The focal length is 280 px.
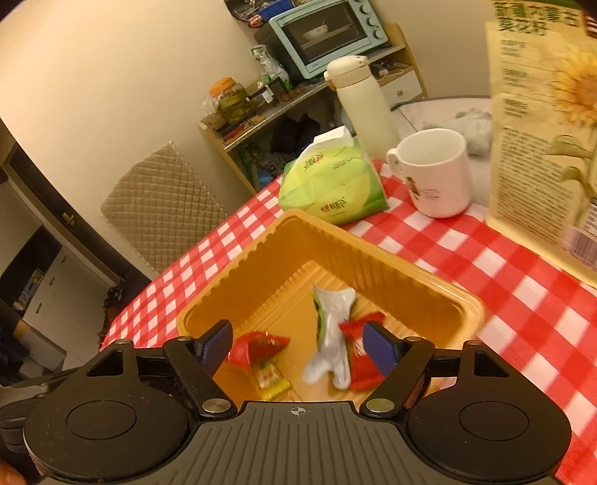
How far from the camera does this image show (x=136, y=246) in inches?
41.62

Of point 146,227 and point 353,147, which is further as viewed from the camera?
point 146,227

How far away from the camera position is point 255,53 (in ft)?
3.08

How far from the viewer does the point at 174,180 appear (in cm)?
102.8

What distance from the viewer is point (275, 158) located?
1224mm

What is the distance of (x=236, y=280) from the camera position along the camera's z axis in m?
0.35

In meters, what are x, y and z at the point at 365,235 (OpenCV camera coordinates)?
(0.086, -0.029, 0.352)

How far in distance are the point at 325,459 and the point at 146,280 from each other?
2.91 meters

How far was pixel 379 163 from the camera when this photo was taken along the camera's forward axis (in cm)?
42.5

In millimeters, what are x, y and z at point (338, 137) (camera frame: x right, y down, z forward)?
(50, -151, 324)

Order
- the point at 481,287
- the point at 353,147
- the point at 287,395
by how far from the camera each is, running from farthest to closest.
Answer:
the point at 353,147
the point at 287,395
the point at 481,287

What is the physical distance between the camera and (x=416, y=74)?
3.126 ft

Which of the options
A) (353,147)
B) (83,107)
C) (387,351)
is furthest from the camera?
(83,107)

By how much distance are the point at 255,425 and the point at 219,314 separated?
31.3 cm

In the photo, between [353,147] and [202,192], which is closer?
[353,147]

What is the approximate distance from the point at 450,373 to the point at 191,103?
1328 mm

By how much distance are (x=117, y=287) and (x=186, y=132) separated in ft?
7.92

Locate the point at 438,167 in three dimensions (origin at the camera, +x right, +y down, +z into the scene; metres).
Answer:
(0.142, -0.092, 0.246)

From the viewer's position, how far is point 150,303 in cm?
54.2

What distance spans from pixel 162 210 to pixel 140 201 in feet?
0.34

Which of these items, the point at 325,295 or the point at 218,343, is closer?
the point at 218,343

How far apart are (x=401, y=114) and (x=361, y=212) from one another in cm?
34.8

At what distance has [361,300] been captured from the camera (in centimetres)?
29.3
